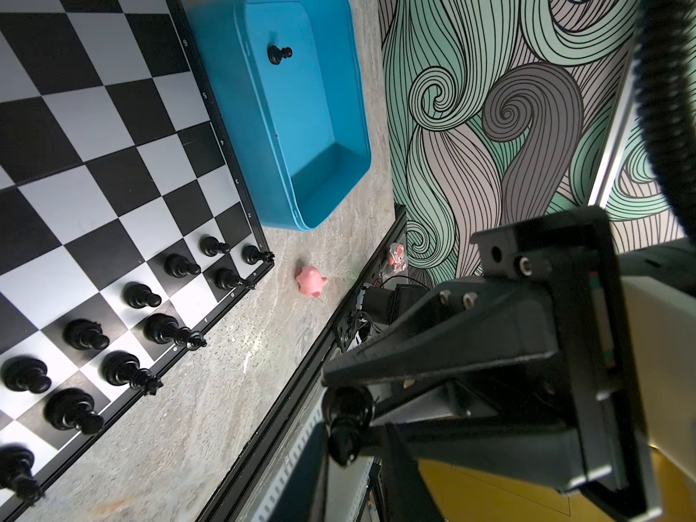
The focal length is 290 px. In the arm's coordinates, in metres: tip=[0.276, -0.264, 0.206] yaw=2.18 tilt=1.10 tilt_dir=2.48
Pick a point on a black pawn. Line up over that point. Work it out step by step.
Black pawn: at (26, 370)
Where the gripper would land: (352, 438)
Gap right in the image ≈ -0.027 m
Gap up in the image ≈ -0.009 m (as if seen from straight overhead; perspective puts the point's pixel above the landing spot)
Image right, in the arm's axes = (cos(yaw), sin(yaw)) = (cos(2.18), sin(2.18)) = (-0.572, 0.820)
Image up, in the arm's axes = (-sin(yaw), cos(yaw)) = (-0.820, -0.572)
Move = gap right × image right + gap up × image up = -0.027 × (-0.572, 0.820) + (-0.009) × (-0.820, -0.572) = (0.023, -0.017) m
Goal = tip + move = (0.276, -0.264) + (0.023, -0.017) = (0.299, -0.281) m
Length of the move = √(0.023² + (-0.017)²) = 0.029 m
Lined up before the move (within 0.02 m)? 0.029 ≥ 0.02, so no
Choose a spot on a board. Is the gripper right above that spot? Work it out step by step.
Board: at (93, 176)
Where the gripper would land: (352, 438)
Gap right in the image ≈ 0.015 m (as if seen from straight overhead; perspective puts the point's pixel left of the landing spot)
Gap up in the image ≈ 0.085 m
Image right, in the arm's axes = (cos(yaw), sin(yaw)) = (cos(2.18), sin(2.18)) = (-0.572, 0.820)
Image up, in the arm's axes = (-sin(yaw), cos(yaw)) = (-0.820, -0.572)
Move = gap right × image right + gap up × image up = 0.015 × (-0.572, 0.820) + 0.085 × (-0.820, -0.572) = (-0.078, -0.036) m
Goal = tip + move = (0.276, -0.264) + (-0.078, -0.036) = (0.198, -0.300) m
Length of the move = √((-0.078)² + (-0.036)²) = 0.086 m
Lined up (within 0.02 m)? 0.086 ≥ 0.02, so no
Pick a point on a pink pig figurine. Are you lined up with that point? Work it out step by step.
Pink pig figurine: at (310, 279)
Where the gripper would land: (352, 438)
Gap right in the image ≈ 0.231 m (as if seen from straight overhead; perspective puts the point's pixel left of the landing spot)
Gap up in the image ≈ -0.018 m (as if seen from straight overhead; perspective puts the point's pixel above the landing spot)
Image right, in the arm's axes = (cos(yaw), sin(yaw)) = (cos(2.18), sin(2.18)) = (-0.572, 0.820)
Image up, in the arm's axes = (-sin(yaw), cos(yaw)) = (-0.820, -0.572)
Move = gap right × image right + gap up × image up = 0.231 × (-0.572, 0.820) + (-0.018) × (-0.820, -0.572) = (-0.117, 0.200) m
Goal = tip + move = (0.276, -0.264) + (-0.117, 0.200) = (0.159, -0.064) m
Length of the move = √((-0.117)² + 0.200²) = 0.232 m
Lined up (within 0.02 m)? 0.232 ≥ 0.02, so no
